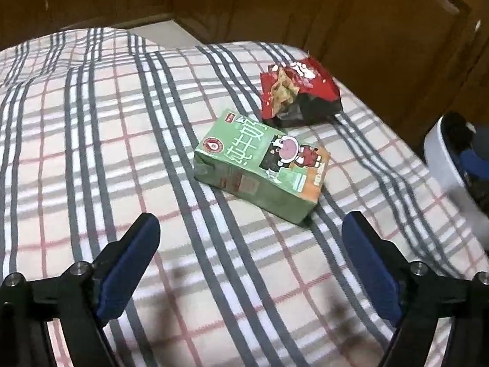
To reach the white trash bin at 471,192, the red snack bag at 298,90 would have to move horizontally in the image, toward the right.
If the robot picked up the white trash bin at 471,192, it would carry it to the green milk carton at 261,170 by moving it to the left in the frame.
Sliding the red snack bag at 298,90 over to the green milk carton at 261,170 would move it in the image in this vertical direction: down.
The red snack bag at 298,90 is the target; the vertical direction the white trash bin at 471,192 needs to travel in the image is up.
